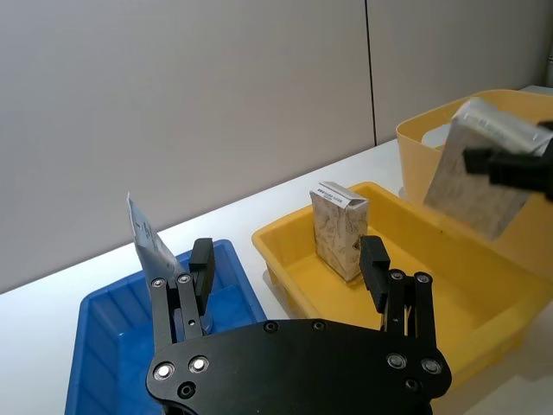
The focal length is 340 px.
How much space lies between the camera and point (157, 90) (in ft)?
1.599

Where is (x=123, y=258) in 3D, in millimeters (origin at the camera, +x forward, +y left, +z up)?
(539, 243, -80)

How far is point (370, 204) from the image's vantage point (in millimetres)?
477

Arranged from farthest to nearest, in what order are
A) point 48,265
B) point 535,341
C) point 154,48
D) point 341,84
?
point 341,84, point 48,265, point 154,48, point 535,341

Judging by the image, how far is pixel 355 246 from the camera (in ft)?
1.223

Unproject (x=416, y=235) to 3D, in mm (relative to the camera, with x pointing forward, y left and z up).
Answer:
(406, -168, -32)

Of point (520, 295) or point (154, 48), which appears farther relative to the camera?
point (154, 48)

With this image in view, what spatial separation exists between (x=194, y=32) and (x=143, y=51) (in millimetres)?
76

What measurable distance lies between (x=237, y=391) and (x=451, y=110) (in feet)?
1.810

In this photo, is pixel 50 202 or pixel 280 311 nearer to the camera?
pixel 280 311

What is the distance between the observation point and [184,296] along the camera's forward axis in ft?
0.482

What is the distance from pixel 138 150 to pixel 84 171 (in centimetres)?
8.2

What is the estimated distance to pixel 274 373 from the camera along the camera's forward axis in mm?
108

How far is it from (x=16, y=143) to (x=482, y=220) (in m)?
0.534

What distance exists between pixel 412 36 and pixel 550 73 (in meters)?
0.485

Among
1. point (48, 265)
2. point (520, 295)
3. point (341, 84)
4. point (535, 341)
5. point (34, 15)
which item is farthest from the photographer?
point (341, 84)

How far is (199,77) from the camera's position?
507 mm

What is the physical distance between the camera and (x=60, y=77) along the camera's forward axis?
42.6 centimetres

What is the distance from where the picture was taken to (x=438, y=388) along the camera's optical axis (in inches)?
4.03

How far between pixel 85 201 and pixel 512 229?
0.553 m

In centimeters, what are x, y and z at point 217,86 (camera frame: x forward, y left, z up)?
(52.5, 9.0, 19.0)

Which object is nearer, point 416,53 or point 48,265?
point 48,265

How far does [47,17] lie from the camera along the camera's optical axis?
0.395m
